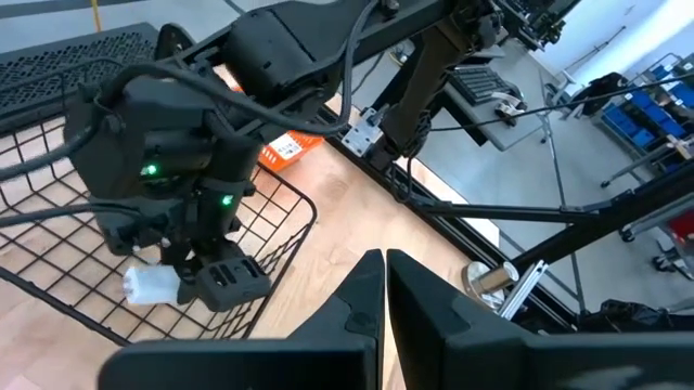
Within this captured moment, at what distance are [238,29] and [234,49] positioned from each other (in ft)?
0.041

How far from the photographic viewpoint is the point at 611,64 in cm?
458.7

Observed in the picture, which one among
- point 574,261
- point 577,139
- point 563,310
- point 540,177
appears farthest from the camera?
point 577,139

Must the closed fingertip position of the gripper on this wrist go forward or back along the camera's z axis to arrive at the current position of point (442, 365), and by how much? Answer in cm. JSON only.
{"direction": "back", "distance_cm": 5.0}

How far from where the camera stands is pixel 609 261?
11.884ft

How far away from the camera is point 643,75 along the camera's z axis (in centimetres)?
450.9

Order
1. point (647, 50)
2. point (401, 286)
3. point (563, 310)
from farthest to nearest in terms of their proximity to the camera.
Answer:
point (647, 50), point (563, 310), point (401, 286)

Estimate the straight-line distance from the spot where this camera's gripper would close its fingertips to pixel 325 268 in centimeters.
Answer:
42.0

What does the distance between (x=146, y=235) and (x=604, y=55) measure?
5.886 m

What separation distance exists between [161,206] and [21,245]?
0.200 m

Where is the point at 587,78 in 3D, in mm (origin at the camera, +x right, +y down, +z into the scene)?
(3274, -1663, 4794)

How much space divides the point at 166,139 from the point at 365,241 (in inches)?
16.92

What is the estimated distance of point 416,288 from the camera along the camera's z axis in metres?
0.077

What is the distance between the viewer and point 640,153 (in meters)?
4.937

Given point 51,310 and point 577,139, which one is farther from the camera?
point 577,139

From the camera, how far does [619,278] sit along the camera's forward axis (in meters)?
3.491

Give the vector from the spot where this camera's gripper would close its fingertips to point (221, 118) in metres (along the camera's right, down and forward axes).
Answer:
(-0.092, -0.070, 0.113)

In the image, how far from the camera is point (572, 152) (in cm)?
495.0

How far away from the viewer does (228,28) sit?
0.773ft

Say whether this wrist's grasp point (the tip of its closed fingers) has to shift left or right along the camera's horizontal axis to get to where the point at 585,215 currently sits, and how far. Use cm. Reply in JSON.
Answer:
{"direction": "right", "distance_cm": 40.1}

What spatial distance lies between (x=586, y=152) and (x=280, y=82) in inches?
235.15

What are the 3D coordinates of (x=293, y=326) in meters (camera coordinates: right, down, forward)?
(-0.071, 0.160, 0.438)

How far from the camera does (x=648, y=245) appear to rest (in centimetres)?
469.4

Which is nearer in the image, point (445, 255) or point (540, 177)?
point (445, 255)

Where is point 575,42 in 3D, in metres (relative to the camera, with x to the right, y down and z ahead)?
(3.022, -2.096, 4.658)

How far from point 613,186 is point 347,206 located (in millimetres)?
5579
